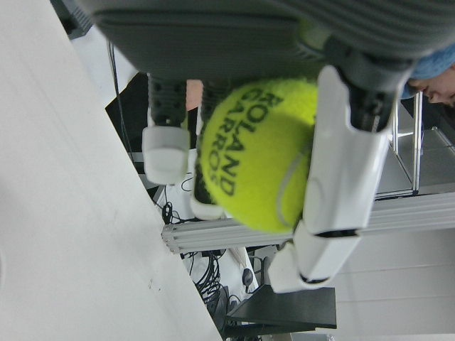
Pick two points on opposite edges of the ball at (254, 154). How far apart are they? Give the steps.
Actual span ≈ 4.9 cm
Endpoints: (246, 224), (263, 78)
Apparent span = √((263 − 246)² + (224 − 78)²) = 147 px
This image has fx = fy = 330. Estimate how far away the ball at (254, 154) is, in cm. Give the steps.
Distance from the camera = focal length × actual span ÷ apparent span = 330 × 4.9 ÷ 147 = 11.0 cm
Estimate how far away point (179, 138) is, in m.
0.134
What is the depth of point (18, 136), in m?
0.403
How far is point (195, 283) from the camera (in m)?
0.911
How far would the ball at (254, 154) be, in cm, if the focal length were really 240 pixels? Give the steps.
Distance from the camera = focal length × actual span ÷ apparent span = 240 × 4.9 ÷ 147 = 8.0 cm
